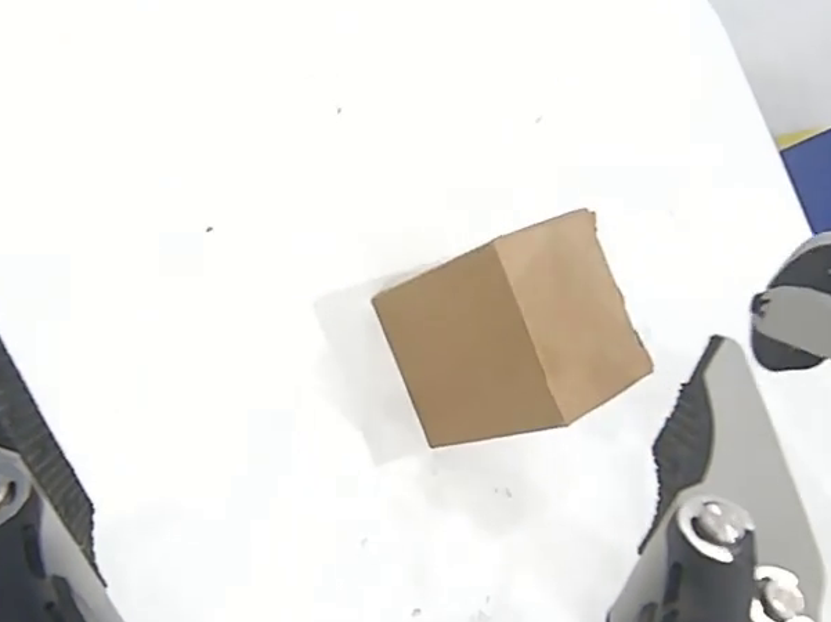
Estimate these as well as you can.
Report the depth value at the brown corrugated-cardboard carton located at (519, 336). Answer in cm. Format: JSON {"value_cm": 27.1}
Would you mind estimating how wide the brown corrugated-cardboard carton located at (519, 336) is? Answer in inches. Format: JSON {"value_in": 4.2}
